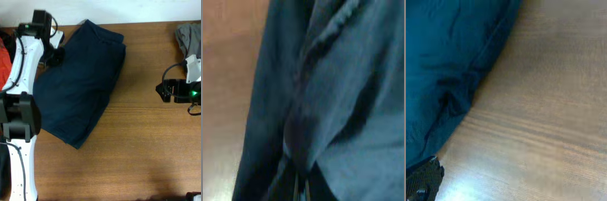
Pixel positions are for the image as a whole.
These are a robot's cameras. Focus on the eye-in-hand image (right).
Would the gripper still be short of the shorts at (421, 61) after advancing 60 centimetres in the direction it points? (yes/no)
no
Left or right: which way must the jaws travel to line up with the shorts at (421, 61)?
left
